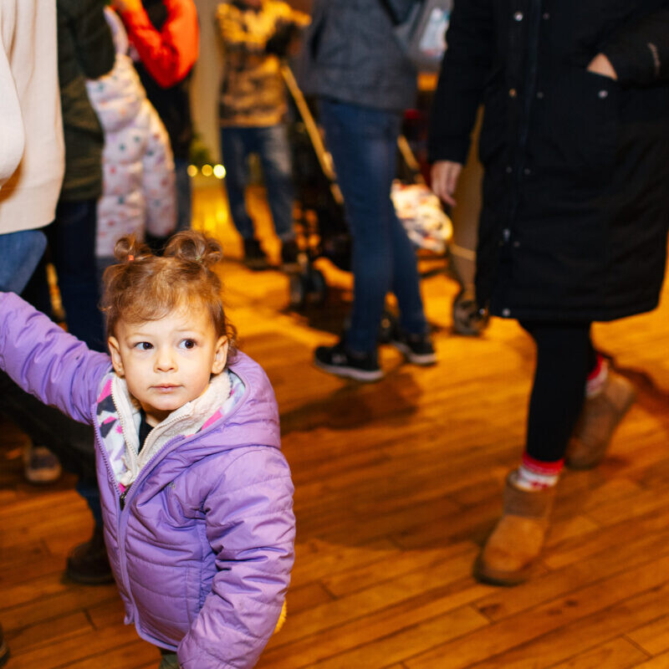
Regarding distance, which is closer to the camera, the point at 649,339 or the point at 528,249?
the point at 528,249

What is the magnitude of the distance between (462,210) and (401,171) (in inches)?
15.6

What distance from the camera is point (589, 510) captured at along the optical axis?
2.02m

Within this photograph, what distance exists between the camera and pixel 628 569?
1.80 m

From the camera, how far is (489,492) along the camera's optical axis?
6.89ft

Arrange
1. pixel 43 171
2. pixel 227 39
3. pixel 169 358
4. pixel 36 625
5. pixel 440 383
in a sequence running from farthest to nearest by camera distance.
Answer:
pixel 227 39 > pixel 440 383 > pixel 36 625 > pixel 43 171 > pixel 169 358

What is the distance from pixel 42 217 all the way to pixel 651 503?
5.07ft

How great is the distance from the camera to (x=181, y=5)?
251 centimetres

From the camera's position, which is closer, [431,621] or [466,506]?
[431,621]

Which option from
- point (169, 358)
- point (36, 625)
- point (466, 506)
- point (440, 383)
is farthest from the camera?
point (440, 383)

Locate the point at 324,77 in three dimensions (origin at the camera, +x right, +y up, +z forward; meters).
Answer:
(-0.03, 0.78, 2.54)

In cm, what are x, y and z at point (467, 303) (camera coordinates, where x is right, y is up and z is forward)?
(50, 12, 317)

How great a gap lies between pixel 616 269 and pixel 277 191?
8.75 ft

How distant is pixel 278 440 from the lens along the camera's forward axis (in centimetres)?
119

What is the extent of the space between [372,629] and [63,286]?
0.96 m

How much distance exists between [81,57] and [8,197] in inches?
24.6

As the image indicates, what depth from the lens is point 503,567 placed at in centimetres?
174

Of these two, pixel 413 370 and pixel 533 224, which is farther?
pixel 413 370

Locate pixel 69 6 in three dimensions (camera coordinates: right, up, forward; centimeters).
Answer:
(-52, 64, 164)

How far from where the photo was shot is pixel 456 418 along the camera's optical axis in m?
2.48

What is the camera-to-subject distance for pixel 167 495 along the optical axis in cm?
115

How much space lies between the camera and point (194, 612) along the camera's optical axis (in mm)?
1192

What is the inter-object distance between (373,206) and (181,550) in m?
1.61
